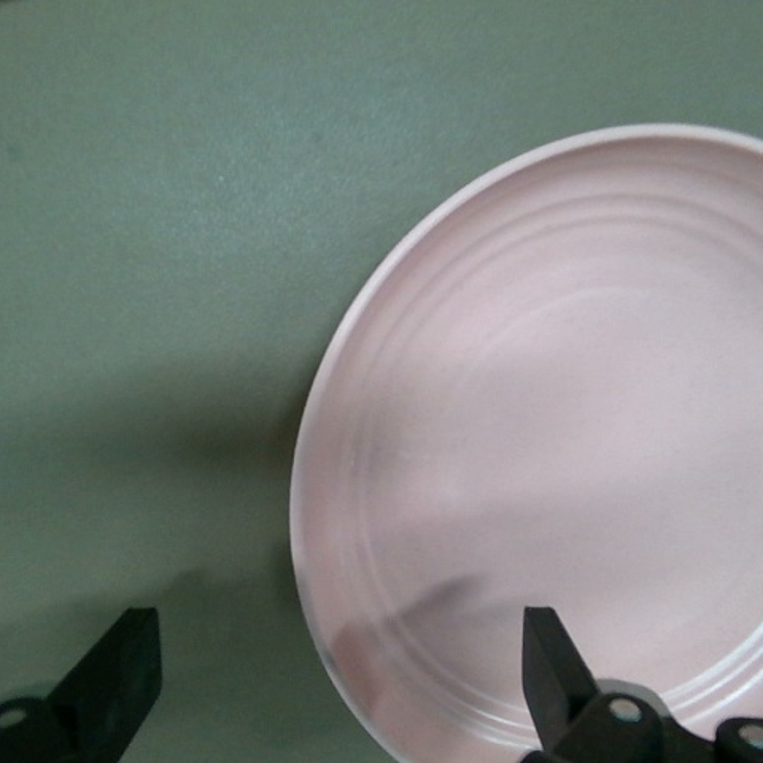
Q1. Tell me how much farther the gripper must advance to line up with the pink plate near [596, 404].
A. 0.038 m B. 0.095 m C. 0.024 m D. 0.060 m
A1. C

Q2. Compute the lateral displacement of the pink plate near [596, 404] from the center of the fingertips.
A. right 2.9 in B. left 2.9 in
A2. A

